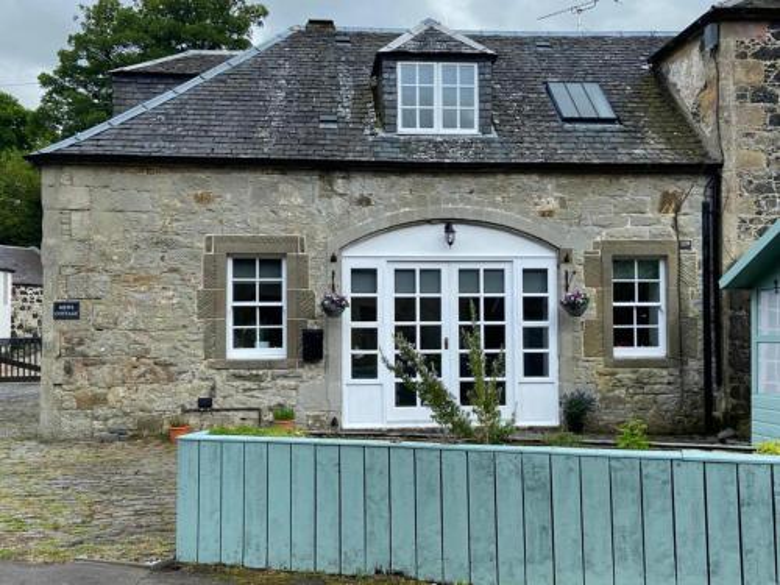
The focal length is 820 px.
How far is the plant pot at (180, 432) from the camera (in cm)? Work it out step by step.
Opposite edges: (169, 440), (189, 425)
True size: about 33.4 cm
Size in pixels = sqrt((189 - 169)^2 + (440 - 425)^2) = 25 px
Distance from the camera = focal length * true size / size in pixels = 820 * 33.4 / 25 = 1095.5 cm
